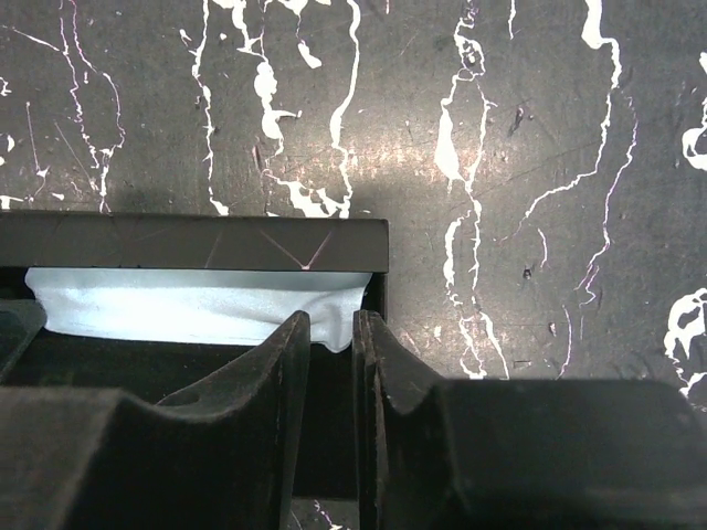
Input: Am I right that the spot at pixel (650, 292) is closer to the camera than the case at pixel (187, 243), or not? Answer in JSON.
Output: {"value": false}
Input: Am I right that the spot at pixel (299, 113) is closer to the camera than the spot at pixel (241, 241), or not? Answer in JSON.
Output: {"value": false}
Input: Am I right that the spot at pixel (531, 218) is closer to the camera than the spot at pixel (126, 260), or not? Answer in JSON.
Output: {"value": false}
Input: Please tell me the depth of the spot at pixel (319, 335) as seen from the camera. In cm, please. Answer in JSON.
Output: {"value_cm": 17.1}
Input: What distance is there between the case at pixel (187, 243) and the spot at pixel (49, 125), in cm? Answer in JSON.
Output: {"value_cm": 8.3}
